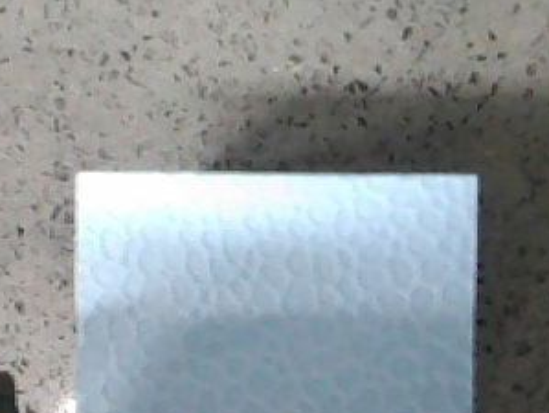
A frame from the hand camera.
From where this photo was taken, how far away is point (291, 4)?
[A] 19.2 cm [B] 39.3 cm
A
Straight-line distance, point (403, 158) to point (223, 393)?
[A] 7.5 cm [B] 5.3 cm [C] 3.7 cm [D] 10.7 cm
A
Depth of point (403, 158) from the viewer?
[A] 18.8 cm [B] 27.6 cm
A
